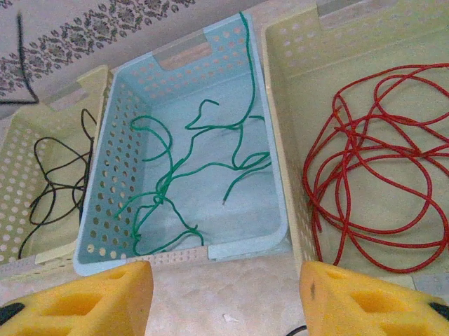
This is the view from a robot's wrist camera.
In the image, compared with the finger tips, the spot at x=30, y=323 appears lower.
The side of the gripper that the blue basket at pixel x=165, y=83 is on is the left.
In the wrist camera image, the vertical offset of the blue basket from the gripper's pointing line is 1 cm up.
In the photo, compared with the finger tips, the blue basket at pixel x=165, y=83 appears higher.
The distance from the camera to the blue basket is 42 cm.
